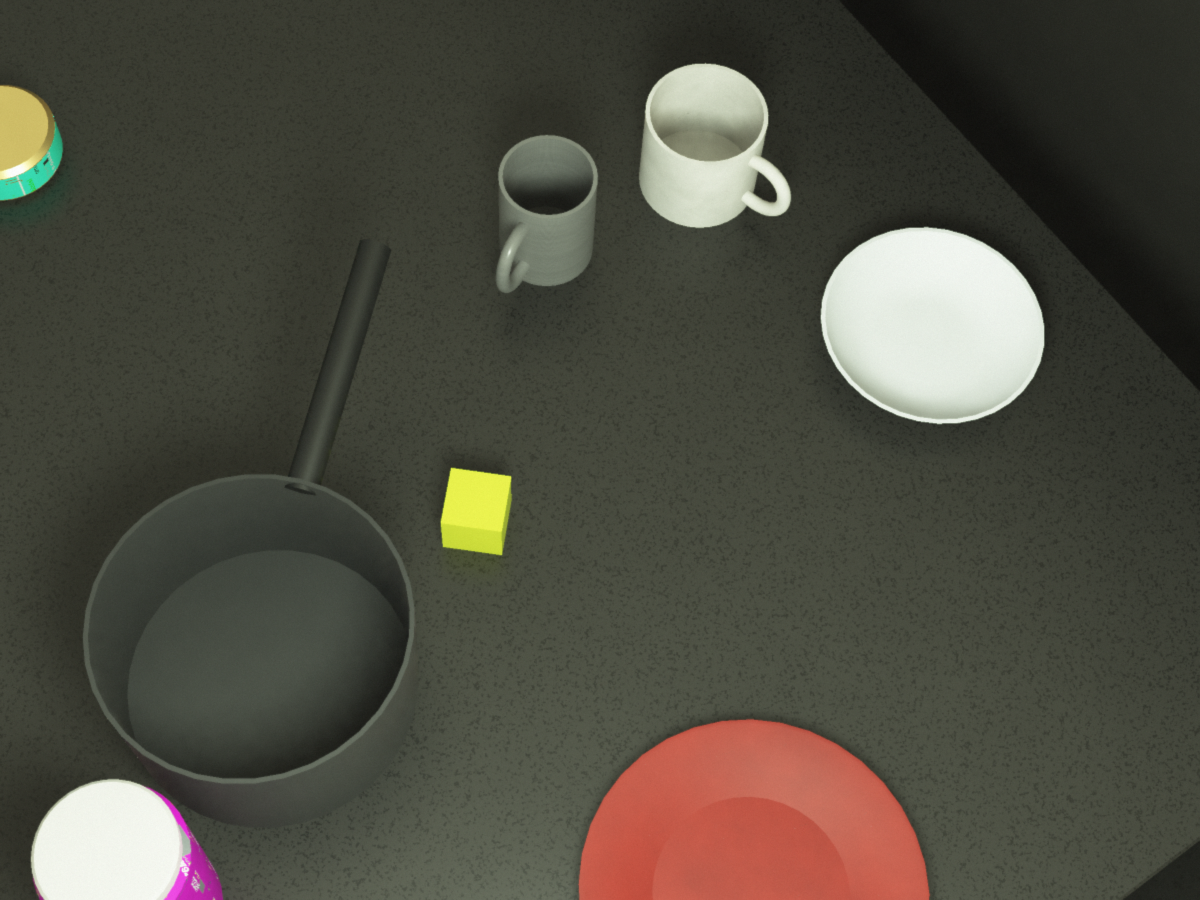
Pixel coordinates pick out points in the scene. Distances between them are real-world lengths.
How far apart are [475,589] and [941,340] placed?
39.0 centimetres

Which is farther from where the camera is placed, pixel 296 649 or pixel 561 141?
pixel 561 141

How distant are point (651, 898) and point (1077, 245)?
0.78 metres

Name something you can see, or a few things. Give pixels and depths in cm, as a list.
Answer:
- bowl [932,325]: 137.5 cm
- cube [476,511]: 125.6 cm

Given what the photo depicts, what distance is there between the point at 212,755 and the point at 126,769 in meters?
0.06

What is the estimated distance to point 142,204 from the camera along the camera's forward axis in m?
1.40

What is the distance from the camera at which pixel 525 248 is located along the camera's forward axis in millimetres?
1340

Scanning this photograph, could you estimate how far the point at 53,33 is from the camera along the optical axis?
4.794 feet

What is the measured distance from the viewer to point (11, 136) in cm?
137.7

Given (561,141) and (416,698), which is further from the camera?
(561,141)

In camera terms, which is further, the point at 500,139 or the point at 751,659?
the point at 500,139

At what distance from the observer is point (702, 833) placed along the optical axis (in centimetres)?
120.5

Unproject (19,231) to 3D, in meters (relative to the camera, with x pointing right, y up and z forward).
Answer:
(-0.429, 0.162, 1.383)

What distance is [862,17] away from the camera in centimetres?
178.0

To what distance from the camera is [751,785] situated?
3.994ft

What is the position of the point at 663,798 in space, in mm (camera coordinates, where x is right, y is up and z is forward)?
(41, -225, 1207)

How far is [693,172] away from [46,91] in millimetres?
507

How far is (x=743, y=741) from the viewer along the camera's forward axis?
122.0 centimetres
